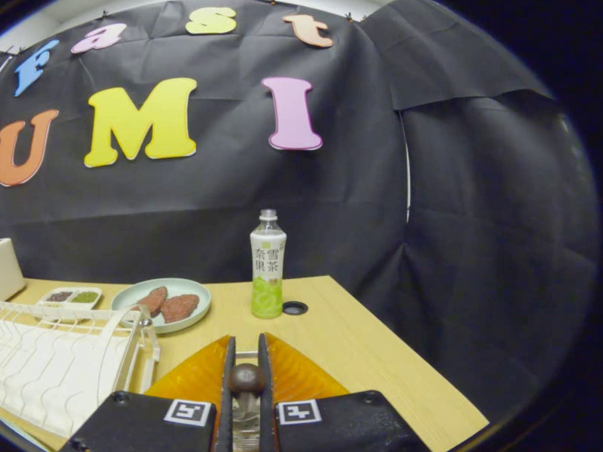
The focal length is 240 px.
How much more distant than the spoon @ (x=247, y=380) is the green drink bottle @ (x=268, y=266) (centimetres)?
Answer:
Looks like 30.3 cm.
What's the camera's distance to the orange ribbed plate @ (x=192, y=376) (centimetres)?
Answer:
I'd estimate 7.9 cm.
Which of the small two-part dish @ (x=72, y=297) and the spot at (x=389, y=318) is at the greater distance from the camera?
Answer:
The spot at (x=389, y=318).
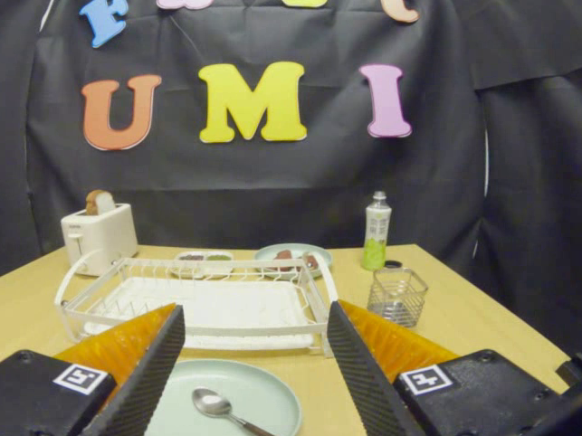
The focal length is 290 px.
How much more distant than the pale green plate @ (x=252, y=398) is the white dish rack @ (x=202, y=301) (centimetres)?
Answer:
Looks like 23.8 cm.
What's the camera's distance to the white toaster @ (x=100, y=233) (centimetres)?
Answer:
I'd estimate 55.1 cm.
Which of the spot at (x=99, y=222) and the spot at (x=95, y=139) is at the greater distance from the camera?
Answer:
The spot at (x=95, y=139).
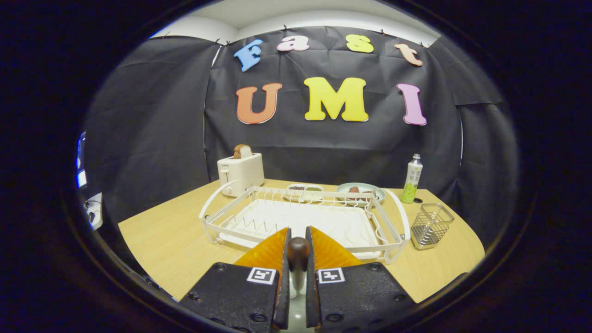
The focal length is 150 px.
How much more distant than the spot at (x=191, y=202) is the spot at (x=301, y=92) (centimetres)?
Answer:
Looks like 29.5 cm.
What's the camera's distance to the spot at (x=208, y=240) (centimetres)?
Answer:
I'd estimate 26.7 cm.
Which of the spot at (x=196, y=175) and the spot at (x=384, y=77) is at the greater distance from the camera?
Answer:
The spot at (x=196, y=175).
